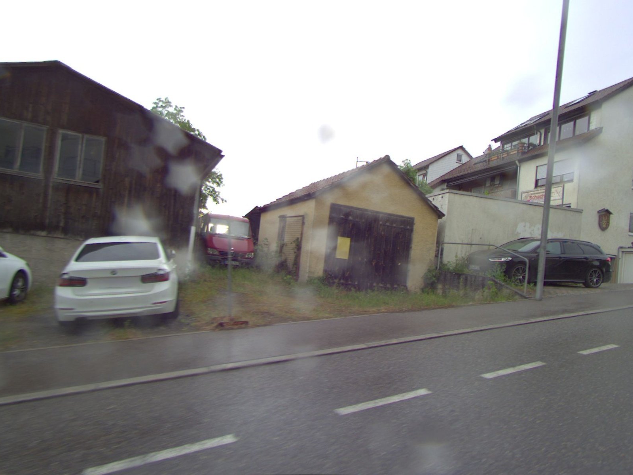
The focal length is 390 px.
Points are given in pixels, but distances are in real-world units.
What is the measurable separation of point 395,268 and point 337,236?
236cm

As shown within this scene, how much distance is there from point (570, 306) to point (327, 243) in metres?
6.22

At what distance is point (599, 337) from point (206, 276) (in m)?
9.17

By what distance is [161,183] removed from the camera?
10.4 metres

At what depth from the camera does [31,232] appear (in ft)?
30.4

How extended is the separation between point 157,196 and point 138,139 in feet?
5.00

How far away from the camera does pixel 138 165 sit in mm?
10154

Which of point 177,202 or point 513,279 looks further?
point 513,279

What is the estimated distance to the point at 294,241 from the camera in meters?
12.2

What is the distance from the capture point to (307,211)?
11.7 meters

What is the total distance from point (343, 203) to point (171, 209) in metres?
4.99

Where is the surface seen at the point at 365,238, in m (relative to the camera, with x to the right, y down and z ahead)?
(1.53, 0.04, 12.21)

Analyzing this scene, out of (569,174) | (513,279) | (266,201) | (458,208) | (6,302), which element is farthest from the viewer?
(569,174)

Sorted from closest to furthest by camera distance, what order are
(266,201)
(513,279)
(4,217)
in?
(4,217) → (513,279) → (266,201)

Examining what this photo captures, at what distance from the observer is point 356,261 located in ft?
39.8

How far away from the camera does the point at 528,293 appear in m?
10.3

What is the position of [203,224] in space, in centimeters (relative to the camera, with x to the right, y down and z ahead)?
(-425, -47, 1451)

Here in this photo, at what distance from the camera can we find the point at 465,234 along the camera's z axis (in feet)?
45.1

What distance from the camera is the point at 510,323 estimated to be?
7012mm

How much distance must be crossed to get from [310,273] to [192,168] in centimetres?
439

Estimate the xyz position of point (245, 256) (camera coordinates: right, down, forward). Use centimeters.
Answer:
(-258, 66, 1409)

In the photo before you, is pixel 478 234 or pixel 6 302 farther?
pixel 478 234

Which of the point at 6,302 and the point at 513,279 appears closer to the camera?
the point at 6,302
